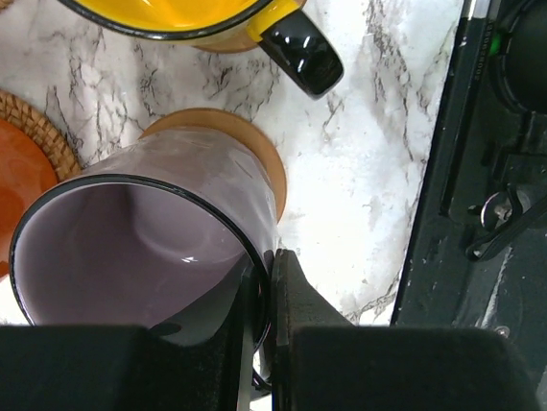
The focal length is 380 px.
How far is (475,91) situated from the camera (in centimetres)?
20.1

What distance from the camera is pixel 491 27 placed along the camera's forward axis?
190 millimetres

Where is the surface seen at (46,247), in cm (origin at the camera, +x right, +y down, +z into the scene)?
(-7.5, 1.4, 12.6)

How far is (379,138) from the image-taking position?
0.694 feet

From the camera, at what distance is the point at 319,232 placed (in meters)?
0.230

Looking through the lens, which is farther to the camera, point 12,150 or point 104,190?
point 12,150

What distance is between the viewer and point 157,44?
0.628 feet

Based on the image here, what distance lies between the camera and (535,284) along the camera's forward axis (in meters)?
0.245

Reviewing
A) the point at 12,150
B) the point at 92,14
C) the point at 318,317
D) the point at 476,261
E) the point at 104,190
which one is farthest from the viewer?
the point at 476,261

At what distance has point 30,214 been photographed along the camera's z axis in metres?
0.112

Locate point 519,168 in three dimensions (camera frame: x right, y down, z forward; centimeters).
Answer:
(14.4, -2.2, 21.3)

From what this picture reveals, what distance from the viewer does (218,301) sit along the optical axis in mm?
91

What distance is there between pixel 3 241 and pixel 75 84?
8.7 cm

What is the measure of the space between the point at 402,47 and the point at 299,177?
88 millimetres

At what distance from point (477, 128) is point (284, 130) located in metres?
0.108

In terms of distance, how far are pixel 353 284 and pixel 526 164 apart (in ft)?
0.411

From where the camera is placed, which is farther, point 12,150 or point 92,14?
point 12,150

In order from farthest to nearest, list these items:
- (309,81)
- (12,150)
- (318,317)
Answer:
(12,150) > (309,81) > (318,317)

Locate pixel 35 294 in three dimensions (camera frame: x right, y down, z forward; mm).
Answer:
(-77, 29, 123)

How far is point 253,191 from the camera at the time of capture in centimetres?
14.2

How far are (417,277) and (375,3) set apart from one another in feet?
0.539

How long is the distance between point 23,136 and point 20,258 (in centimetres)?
10.3

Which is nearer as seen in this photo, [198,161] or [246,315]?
[246,315]
